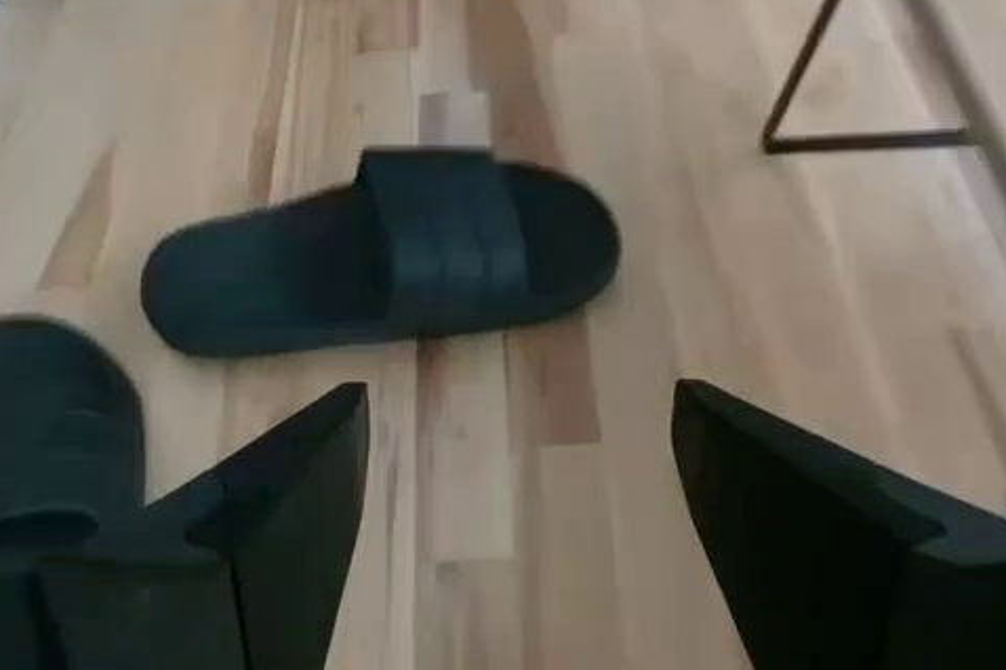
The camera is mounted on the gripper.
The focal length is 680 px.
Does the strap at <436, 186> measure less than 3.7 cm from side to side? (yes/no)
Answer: no
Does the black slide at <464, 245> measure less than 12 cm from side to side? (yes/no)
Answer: yes
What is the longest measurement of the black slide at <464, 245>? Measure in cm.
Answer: roughly 23.7 cm
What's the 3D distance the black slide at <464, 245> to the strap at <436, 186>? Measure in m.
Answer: roughly 0.035 m
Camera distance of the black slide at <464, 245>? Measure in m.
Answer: roughly 0.313 m
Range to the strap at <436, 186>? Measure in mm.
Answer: roughly 327 mm
